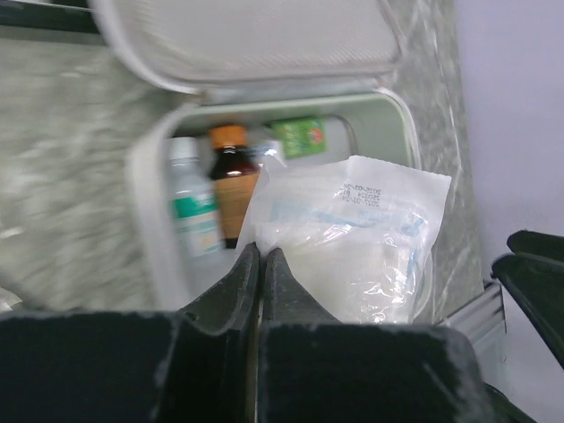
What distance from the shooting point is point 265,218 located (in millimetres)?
146

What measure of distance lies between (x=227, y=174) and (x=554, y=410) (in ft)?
2.271

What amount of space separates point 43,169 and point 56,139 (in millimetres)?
24

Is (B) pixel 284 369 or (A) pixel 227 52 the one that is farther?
(A) pixel 227 52

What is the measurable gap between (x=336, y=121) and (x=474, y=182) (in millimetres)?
344

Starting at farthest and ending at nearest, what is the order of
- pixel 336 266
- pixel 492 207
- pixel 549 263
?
pixel 492 207, pixel 549 263, pixel 336 266

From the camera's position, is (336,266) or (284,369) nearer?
(284,369)

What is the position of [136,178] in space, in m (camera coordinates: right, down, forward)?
(-0.107, -0.024, 0.257)

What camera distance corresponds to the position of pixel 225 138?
11.08 inches

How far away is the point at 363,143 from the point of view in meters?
0.391

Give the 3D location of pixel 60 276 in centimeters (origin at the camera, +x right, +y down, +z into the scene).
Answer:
(-16.3, 4.8, 25.5)

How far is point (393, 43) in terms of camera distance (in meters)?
0.316

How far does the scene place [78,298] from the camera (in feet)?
0.858

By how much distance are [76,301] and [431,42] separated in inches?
21.05

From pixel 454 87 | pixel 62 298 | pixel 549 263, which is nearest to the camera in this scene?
pixel 549 263

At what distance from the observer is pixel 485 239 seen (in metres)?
0.605

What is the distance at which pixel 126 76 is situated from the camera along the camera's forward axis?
277 millimetres

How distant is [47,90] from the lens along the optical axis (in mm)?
249

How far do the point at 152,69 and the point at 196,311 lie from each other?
171mm

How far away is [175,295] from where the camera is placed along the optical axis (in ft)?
0.743

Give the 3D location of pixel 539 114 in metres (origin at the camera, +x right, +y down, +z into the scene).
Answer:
(0.371, -0.140, 0.501)

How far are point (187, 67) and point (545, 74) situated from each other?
518mm
